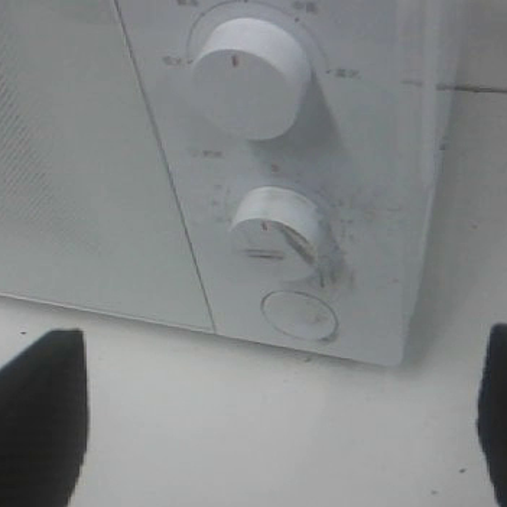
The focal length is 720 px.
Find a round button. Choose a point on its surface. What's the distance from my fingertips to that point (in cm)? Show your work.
Where the fingertips would meet: at (283, 379), depth ≈ 12.0 cm
Round button: at (298, 314), depth ≈ 33.0 cm
Ahead = object depth - fingertip depth = 33.0 - 12.0 = 21.0 cm
Right of the fingertips ≈ 0.7 cm
Down from the fingertips ≈ 2.5 cm
Total distance = sqrt(ahead^2 + right^2 + down^2) = sqrt(21.0^2 + 0.7^2 + 2.5^2) = 21.2 cm
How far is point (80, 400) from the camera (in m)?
0.115
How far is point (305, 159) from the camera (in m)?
0.261
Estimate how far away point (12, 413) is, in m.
0.089
